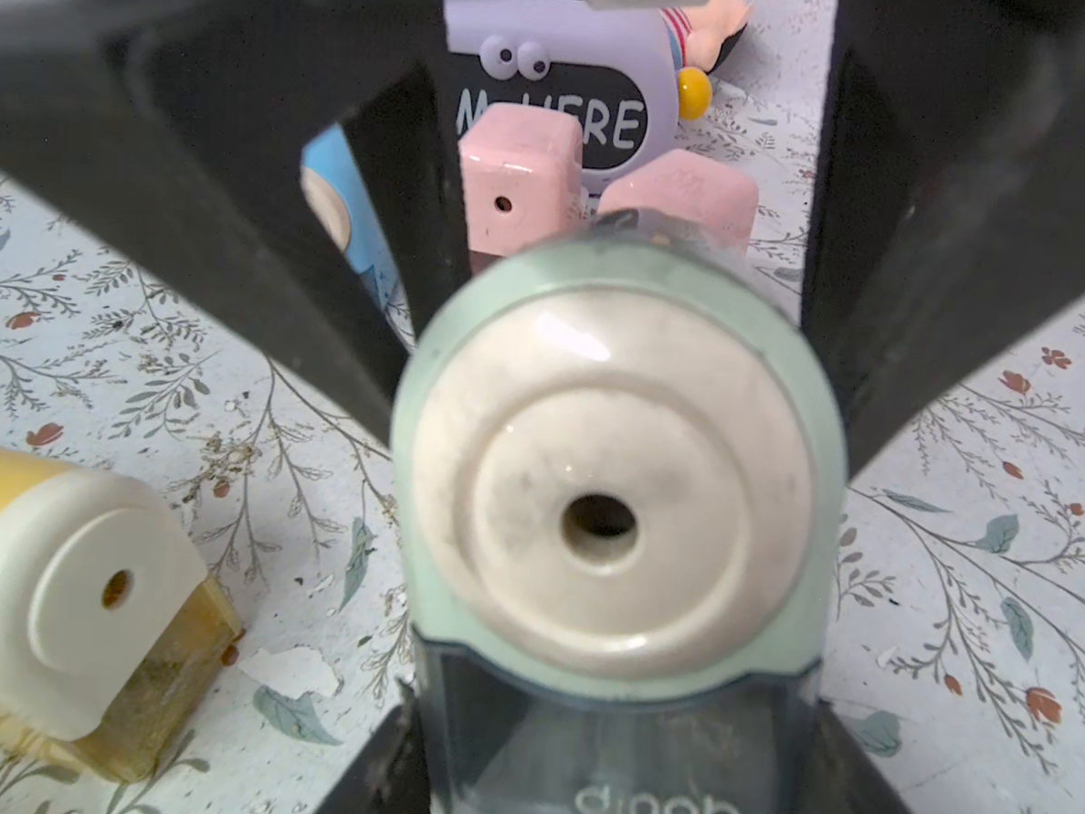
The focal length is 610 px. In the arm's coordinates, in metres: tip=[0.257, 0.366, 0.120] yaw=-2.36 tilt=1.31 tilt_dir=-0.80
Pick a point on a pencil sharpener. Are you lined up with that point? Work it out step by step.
Pencil sharpener: at (611, 477)
Where the gripper would land if lowered vertically: (615, 747)
Gap right in the image ≈ -0.004 m
Gap up in the image ≈ 0.005 m
Image right, in the arm's axes = (cos(yaw), sin(yaw)) = (cos(-2.36), sin(-2.36)) = (-0.710, -0.704)
Image up, in the arm's axes = (-sin(yaw), cos(yaw)) = (0.704, -0.710)
Move = gap right × image right + gap up × image up = -0.004 × (-0.710, -0.704) + 0.005 × (0.704, -0.710) = (0.006, -0.001) m
Goal = tip + move = (0.257, 0.366) + (0.006, -0.001) = (0.263, 0.365) m
Distance to move = √(0.006² + (-0.001)²) = 0.006 m
Lined up (within 0.02 m)? 0.006 < 0.02, so yes
